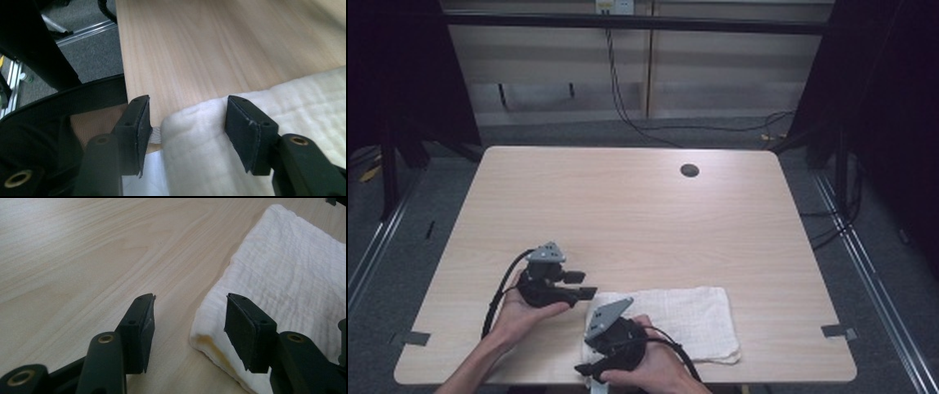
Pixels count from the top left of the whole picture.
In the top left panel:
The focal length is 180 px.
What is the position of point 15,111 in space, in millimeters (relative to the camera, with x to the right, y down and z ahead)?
(-316, 28, 353)

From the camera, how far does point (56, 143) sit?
7.69 inches

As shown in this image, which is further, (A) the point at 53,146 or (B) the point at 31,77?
(B) the point at 31,77

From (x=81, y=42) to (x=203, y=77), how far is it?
123.4 cm

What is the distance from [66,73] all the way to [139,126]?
34.4 cm

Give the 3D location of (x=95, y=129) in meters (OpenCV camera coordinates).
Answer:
(-0.096, 0.040, 0.222)

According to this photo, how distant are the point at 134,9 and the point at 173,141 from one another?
5.42 inches

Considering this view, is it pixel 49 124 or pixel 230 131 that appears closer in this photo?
pixel 230 131

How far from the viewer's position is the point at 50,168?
177mm

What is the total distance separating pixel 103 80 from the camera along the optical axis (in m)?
0.339

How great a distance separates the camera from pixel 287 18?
0.465 ft

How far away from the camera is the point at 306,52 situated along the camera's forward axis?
0.413 ft

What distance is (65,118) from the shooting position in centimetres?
23.8

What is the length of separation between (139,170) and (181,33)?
118 mm

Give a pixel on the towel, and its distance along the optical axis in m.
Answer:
(204, 155), 0.107 m

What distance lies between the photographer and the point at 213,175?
0.333 feet

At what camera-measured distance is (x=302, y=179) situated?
0.049 m

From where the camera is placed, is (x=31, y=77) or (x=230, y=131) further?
(x=31, y=77)
